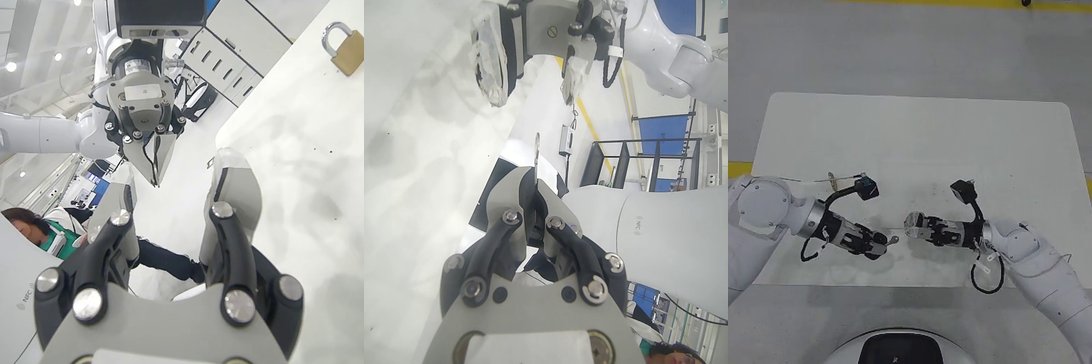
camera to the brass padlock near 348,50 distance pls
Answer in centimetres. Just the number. 25.5
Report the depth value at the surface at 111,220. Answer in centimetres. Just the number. 8.8
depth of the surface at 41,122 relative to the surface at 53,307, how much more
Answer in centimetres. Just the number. 36.5
